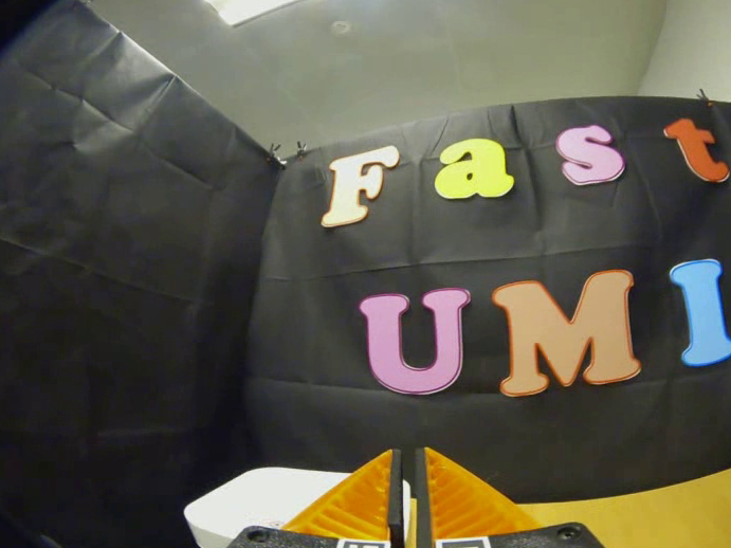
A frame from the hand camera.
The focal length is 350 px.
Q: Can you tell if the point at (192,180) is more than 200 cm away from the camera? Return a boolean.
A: false
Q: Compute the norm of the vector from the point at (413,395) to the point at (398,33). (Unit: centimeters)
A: 204.2 cm
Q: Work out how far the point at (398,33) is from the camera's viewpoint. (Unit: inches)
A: 57.4 in
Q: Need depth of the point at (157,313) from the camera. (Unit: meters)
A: 0.731 m
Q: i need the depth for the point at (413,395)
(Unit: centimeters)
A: 82.5 cm
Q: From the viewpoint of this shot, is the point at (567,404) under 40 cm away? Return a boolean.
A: false
